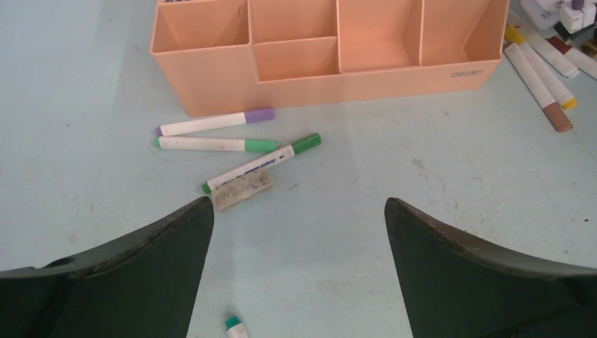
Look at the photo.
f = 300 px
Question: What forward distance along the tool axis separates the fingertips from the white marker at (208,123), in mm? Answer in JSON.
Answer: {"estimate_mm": 152}

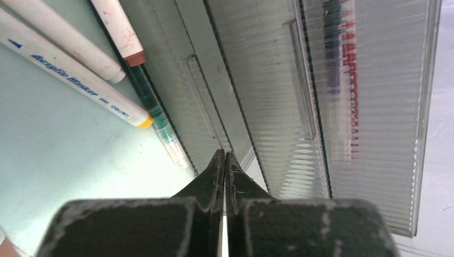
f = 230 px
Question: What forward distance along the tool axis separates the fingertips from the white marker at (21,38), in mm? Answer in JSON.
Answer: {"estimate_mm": 14}

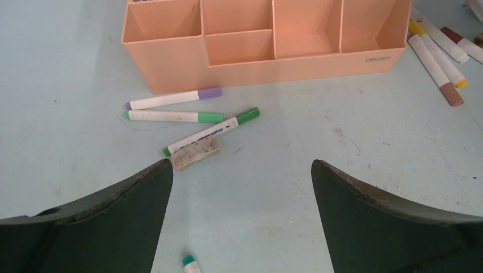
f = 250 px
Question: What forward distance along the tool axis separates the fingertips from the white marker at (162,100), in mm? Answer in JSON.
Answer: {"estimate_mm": 151}

